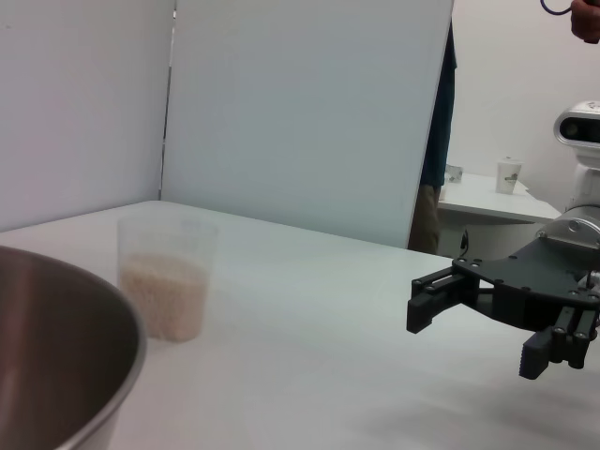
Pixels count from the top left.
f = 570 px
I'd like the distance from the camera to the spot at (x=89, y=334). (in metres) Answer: It's roughly 0.32 meters from the lens.
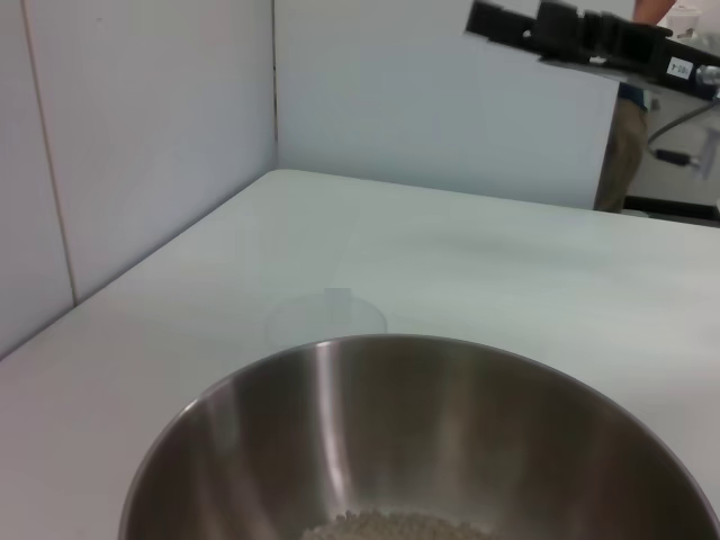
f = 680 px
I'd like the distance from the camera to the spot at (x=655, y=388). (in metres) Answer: It's roughly 0.48 meters from the lens.
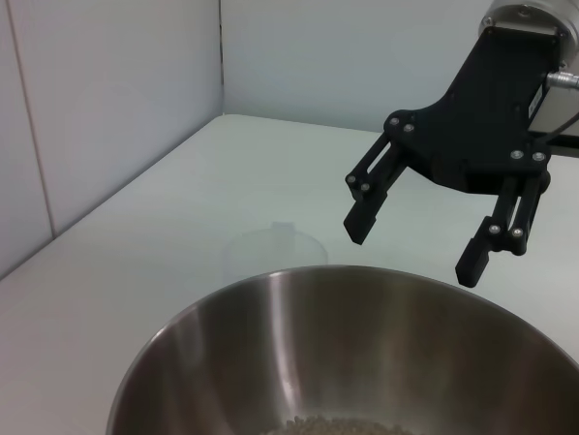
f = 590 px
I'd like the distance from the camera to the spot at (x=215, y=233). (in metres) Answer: It's roughly 0.56 meters from the lens.
